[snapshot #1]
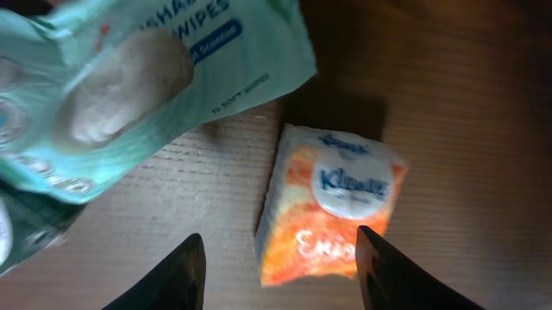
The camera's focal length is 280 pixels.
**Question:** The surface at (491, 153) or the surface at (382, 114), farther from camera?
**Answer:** The surface at (491, 153)

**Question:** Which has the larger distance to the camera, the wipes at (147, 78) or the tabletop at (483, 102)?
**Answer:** The tabletop

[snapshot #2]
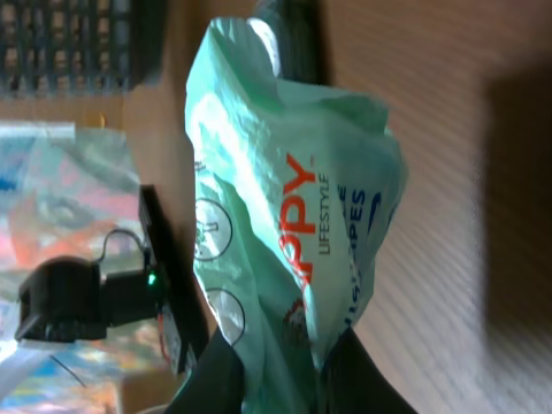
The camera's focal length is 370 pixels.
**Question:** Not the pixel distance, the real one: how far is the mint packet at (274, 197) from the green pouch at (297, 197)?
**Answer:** 0.4 cm

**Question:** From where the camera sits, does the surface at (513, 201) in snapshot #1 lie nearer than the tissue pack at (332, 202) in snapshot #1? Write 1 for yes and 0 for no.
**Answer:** 0

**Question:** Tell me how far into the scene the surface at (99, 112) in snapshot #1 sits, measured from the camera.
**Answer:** 8.1 cm

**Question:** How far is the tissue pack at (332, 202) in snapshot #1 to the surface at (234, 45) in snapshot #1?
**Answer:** 6.5 cm

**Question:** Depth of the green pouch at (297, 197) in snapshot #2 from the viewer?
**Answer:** 7.1 cm

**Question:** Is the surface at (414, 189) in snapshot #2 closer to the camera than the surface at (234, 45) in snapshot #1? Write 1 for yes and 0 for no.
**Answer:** 0

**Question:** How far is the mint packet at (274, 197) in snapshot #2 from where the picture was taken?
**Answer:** 7.1 cm

